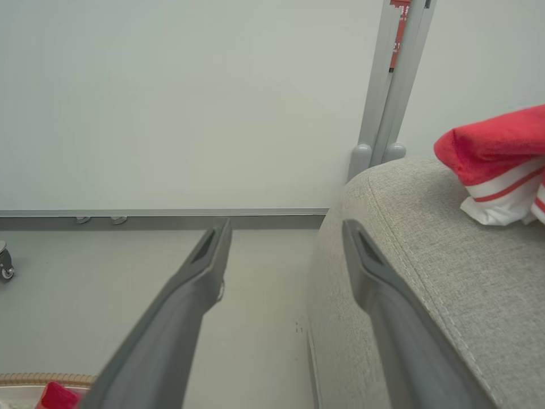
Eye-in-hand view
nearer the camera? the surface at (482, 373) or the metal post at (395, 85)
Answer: Closer: the surface at (482, 373)
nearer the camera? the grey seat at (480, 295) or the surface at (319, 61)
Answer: Closer: the grey seat at (480, 295)
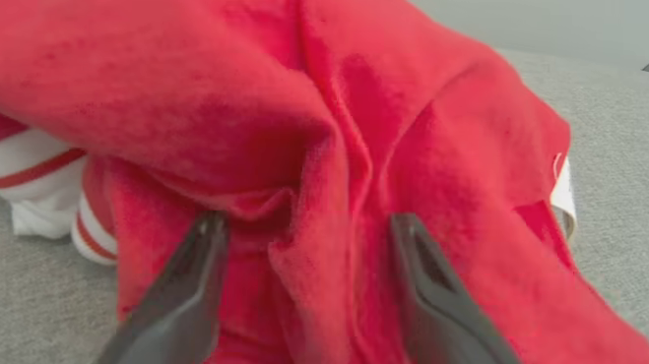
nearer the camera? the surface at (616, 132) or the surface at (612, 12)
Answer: Closer: the surface at (616, 132)
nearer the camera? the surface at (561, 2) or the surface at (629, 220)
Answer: Closer: the surface at (629, 220)
